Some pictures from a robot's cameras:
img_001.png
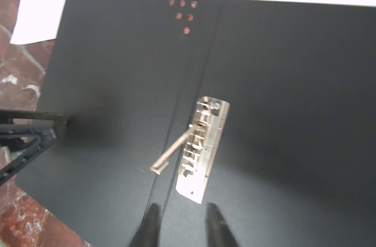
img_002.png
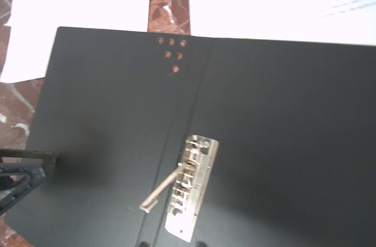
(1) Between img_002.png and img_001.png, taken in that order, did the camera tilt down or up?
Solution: down
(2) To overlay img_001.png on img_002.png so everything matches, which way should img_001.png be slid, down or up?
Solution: down
